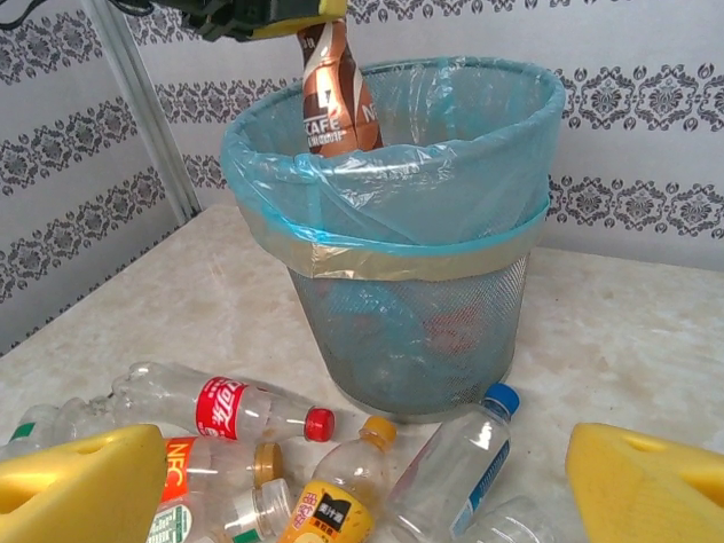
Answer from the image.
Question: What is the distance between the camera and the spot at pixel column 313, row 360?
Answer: 53.4 centimeters.

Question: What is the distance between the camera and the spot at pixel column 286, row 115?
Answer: 42.9 centimeters.

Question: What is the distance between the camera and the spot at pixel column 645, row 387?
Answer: 43.6 centimeters.

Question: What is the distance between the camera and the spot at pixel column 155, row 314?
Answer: 65.6 centimeters.

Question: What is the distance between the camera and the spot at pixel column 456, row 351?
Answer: 37.4 centimeters.

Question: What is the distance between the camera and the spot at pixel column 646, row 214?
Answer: 57.0 centimeters.

